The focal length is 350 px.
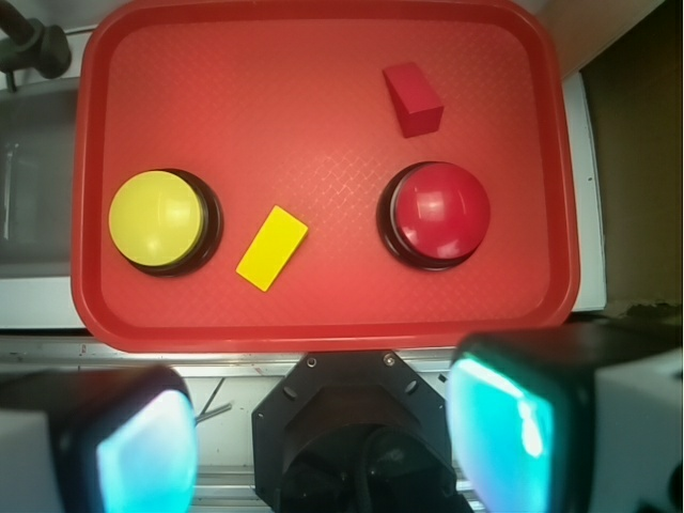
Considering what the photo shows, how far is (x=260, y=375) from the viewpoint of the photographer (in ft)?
0.90

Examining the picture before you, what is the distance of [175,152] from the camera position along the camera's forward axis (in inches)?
11.26

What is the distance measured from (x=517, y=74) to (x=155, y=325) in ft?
1.23

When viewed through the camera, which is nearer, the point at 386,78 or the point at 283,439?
the point at 283,439

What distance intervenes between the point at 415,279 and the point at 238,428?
0.610 feet

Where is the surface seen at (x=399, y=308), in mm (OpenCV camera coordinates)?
(60, 37, 283)

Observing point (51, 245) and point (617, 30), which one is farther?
point (51, 245)

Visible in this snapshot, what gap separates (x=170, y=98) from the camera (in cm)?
28.8

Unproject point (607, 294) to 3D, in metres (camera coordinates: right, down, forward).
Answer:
(0.249, 0.029, 0.294)

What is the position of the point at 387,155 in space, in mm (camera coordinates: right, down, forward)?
(51, -87, 289)

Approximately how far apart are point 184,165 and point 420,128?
0.641 ft

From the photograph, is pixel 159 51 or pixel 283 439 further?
pixel 159 51

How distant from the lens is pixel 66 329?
11.11 inches

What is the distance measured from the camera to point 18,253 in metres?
0.28

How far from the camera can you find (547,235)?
28.9cm

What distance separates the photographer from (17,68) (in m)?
0.27

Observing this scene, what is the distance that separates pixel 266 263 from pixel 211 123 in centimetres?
12.7

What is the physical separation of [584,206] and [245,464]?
36.2 centimetres

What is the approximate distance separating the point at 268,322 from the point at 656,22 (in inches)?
14.61

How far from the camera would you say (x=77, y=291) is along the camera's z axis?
0.26 metres

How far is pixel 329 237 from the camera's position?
28.4cm
